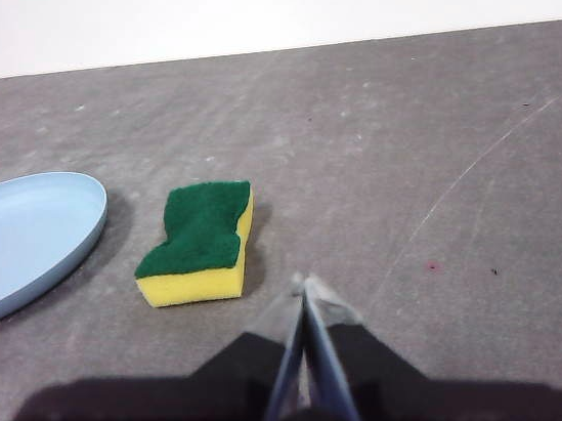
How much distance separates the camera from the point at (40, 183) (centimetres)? I'd estimate 46.1 cm.
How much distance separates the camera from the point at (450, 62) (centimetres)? I'd estimate 58.9 cm.
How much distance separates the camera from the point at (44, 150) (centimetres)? I'd estimate 59.2 cm.
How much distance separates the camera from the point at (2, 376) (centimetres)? I'd estimate 29.7 cm.
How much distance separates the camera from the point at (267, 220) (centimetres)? I'd estimate 37.8 cm.
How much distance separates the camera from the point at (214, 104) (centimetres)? I'd estimate 61.8 cm.
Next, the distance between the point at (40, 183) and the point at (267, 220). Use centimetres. Roughly 23.9 cm in a straight line.
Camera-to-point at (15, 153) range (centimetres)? 60.3 cm from the camera.
